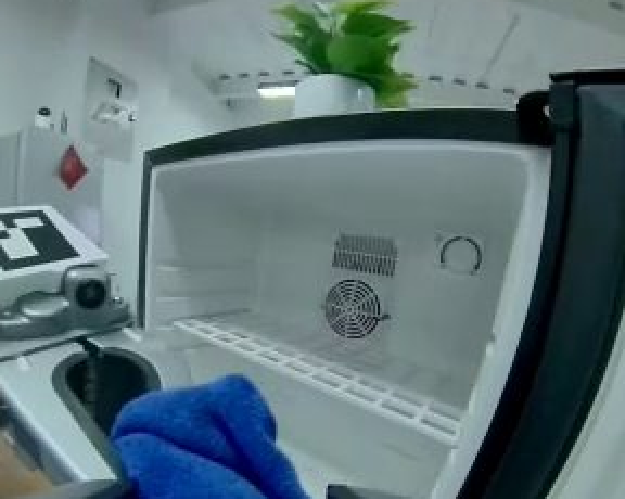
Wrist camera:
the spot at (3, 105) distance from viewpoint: 126.1 cm
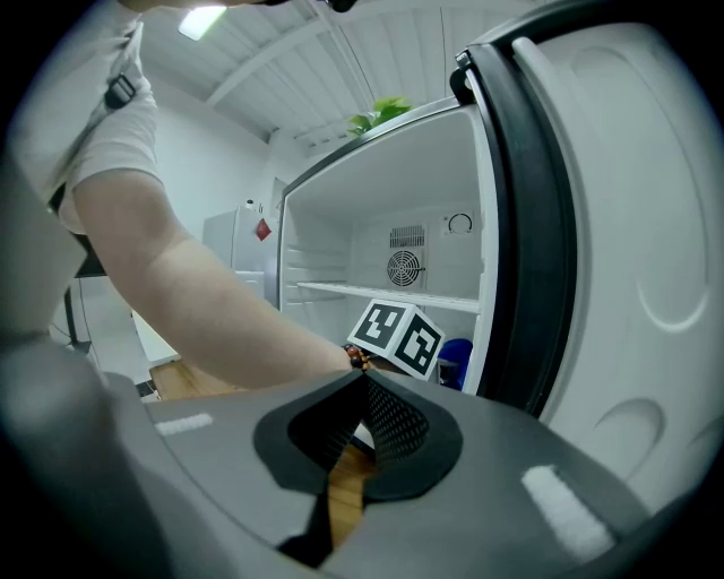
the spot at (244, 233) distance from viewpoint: 119.7 cm
